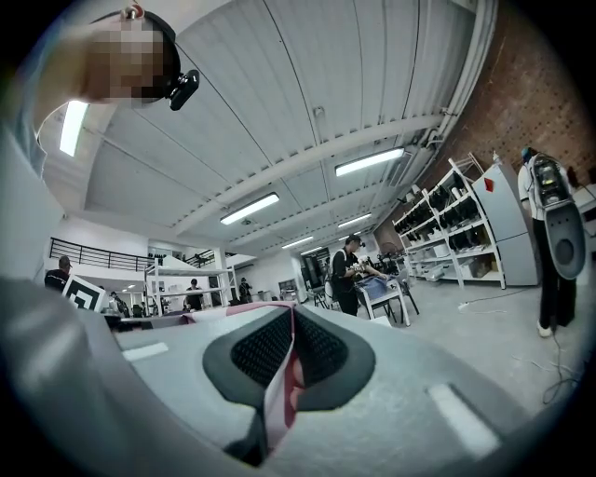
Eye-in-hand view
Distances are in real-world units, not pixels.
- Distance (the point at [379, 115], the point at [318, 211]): 256 cm
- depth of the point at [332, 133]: 170 cm
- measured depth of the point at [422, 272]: 297 cm
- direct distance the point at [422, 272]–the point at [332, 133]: 400 cm
